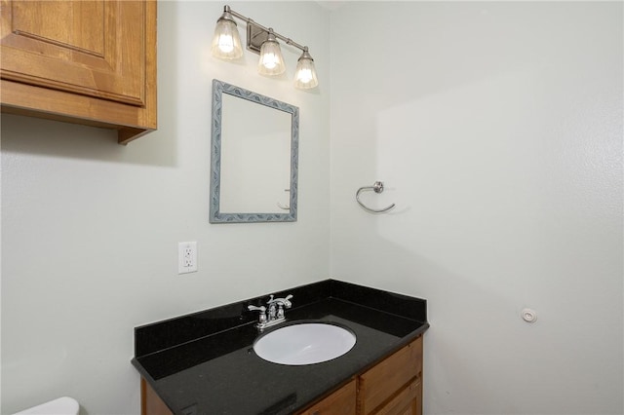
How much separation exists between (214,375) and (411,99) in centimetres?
150

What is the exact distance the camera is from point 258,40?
149 centimetres

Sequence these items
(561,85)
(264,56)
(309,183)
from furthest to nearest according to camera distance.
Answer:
(309,183), (264,56), (561,85)

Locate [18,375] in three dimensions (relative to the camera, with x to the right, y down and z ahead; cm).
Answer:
(-86, 49, 89)

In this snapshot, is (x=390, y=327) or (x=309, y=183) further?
(x=309, y=183)

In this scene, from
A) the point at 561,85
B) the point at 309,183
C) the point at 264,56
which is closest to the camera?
the point at 561,85

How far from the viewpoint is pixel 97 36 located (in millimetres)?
789

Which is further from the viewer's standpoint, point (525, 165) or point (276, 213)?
point (276, 213)

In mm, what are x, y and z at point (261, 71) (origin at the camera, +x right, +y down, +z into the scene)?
(-244, -660, 1478)

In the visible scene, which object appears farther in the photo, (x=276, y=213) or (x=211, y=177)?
(x=276, y=213)

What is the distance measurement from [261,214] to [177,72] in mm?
716

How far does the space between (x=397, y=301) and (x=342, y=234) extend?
50 cm

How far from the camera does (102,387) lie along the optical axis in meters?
1.05

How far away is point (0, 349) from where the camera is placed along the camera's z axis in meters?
0.87

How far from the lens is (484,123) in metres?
1.35

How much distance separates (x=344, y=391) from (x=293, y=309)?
2.13 ft

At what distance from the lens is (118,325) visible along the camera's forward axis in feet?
3.56

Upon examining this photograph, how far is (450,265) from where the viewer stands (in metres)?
1.44

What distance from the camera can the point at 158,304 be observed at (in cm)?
118

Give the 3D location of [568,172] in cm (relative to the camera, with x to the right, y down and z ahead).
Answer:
(97, -13, 116)

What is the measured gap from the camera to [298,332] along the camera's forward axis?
4.85 feet

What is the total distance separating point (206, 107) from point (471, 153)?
3.93 feet

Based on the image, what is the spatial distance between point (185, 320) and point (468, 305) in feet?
4.06
